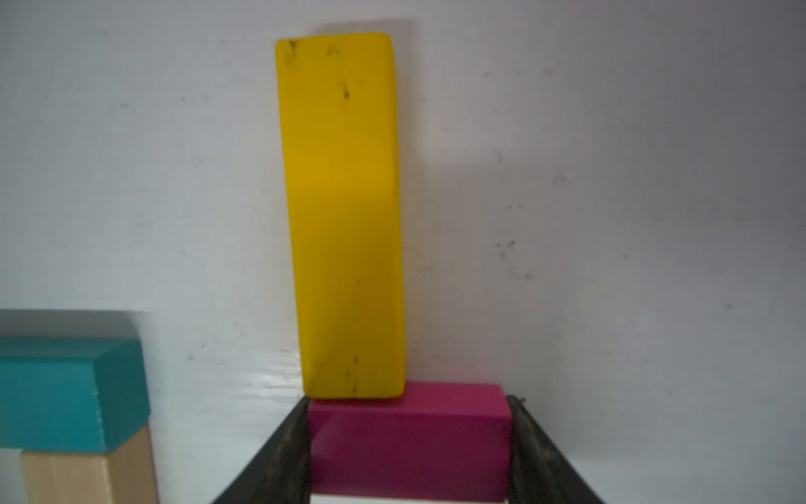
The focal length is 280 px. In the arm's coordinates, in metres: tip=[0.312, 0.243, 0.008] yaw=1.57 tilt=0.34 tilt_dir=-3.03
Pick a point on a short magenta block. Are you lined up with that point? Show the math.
Short magenta block: pixel (410, 439)
Going straight down, the gripper lands at: (417, 414)
Offset right in the image ≈ -0.002 m
Offset up in the image ≈ 0.003 m
Image right, in the arm's axes = (cos(yaw), sin(yaw)) = (cos(1.57), sin(1.57)) = (0.001, 1.000)
Image up, in the arm's axes = (-sin(yaw), cos(yaw)) = (-1.000, 0.001)
Move = offset right × image right + offset up × image up = -0.002 × (0.001, 1.000) + 0.003 × (-1.000, 0.001) = (-0.003, -0.002) m
New position = tip + move = (0.312, 0.243) + (-0.003, -0.002) = (0.309, 0.241) m
Distance to move = √((-0.003)² + (-0.002)²) = 0.004 m
Lined up (within 0.02 m)? 0.004 < 0.02, so yes
